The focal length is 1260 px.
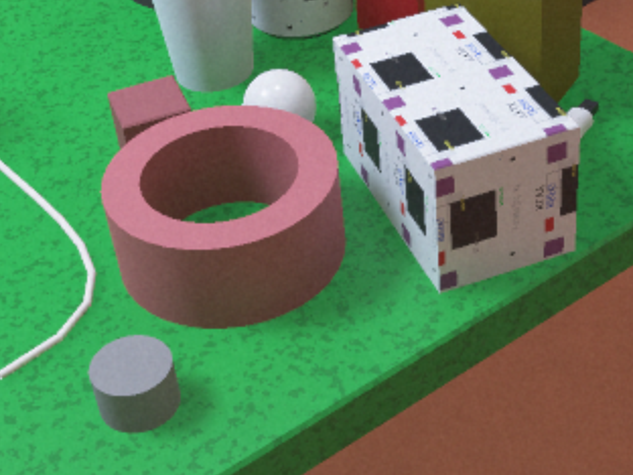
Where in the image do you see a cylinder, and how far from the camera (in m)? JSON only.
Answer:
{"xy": [134, 384], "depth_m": 0.527}

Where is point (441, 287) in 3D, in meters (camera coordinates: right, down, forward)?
(0.057, 0.023, 0.584)

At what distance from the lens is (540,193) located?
22.46 inches

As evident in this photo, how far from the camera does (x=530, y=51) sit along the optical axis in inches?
25.72

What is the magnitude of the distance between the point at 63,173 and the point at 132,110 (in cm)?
5.9

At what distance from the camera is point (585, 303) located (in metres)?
1.591

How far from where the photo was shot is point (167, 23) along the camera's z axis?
0.713 meters

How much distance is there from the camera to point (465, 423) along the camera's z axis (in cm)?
145.8

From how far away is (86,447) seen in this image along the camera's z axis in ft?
1.751

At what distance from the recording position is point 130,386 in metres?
0.527

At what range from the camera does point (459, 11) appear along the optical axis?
2.098ft

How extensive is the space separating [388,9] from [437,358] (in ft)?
0.883

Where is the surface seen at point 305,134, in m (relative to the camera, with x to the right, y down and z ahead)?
(-0.005, -0.050, 0.612)
